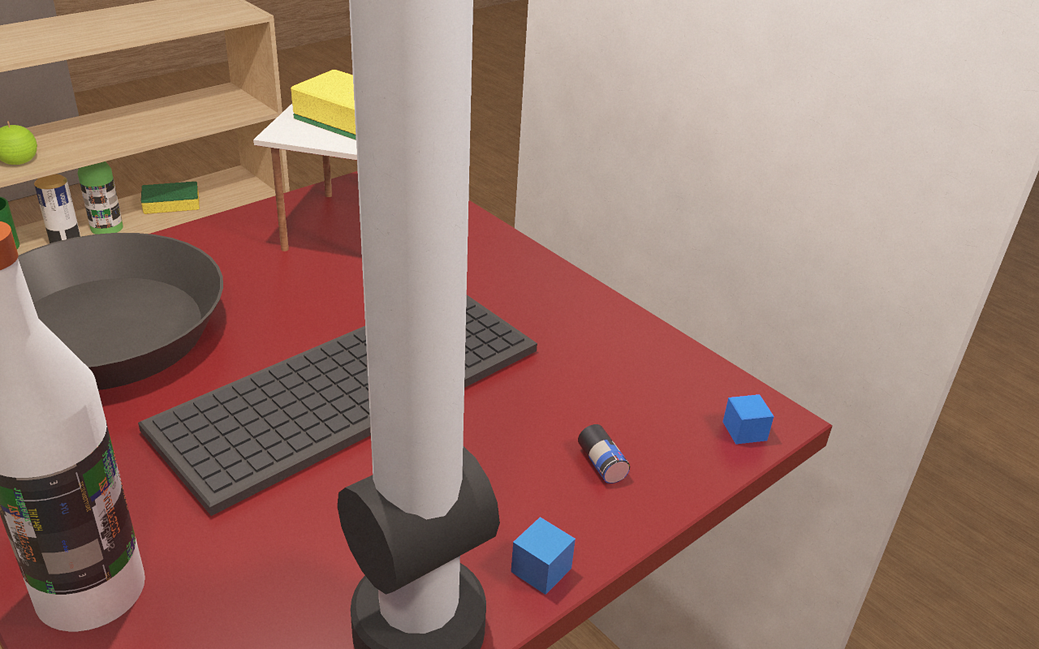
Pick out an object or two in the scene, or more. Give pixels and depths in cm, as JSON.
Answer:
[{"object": "block", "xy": [542, 555], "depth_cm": 71.3}, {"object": "cube", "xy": [747, 419], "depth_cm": 86.0}]

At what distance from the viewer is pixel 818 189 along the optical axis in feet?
3.62

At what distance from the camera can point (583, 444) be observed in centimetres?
84.3

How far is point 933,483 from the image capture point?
2.19 meters

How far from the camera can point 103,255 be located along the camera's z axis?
1.03 metres

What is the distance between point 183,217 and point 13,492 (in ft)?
4.41

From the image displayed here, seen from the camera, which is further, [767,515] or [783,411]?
[767,515]

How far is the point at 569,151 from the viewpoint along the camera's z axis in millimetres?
1404

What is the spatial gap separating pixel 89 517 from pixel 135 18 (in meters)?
1.31

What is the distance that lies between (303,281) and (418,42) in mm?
672

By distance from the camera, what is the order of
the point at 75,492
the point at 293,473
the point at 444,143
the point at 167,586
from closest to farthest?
the point at 444,143, the point at 75,492, the point at 167,586, the point at 293,473

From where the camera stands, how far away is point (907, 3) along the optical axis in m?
0.95

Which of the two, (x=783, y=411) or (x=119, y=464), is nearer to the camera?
(x=119, y=464)

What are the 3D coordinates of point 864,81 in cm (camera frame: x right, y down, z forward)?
(36.4, -25.7, 101.2)

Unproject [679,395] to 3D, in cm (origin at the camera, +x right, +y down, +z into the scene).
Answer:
(15.6, 6.9, 93.1)

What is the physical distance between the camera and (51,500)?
605 millimetres

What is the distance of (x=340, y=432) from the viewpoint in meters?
0.84

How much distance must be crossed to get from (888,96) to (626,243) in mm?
463
